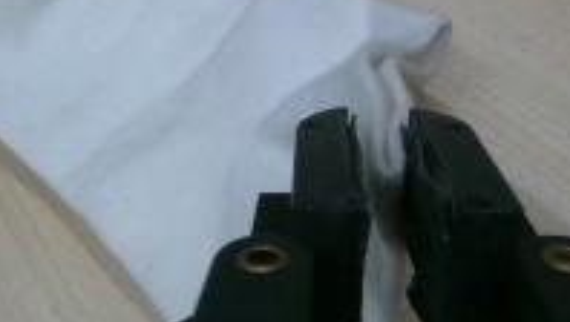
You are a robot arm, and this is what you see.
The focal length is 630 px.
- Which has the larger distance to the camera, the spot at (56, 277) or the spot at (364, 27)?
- The spot at (56, 277).
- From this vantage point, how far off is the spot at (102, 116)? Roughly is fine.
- About 7 inches.
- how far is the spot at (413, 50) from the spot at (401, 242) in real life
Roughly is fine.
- About 2 inches.
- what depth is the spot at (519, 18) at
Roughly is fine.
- About 6 inches.
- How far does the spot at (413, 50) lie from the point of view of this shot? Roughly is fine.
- About 5 inches.
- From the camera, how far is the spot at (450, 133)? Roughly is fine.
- About 4 inches.
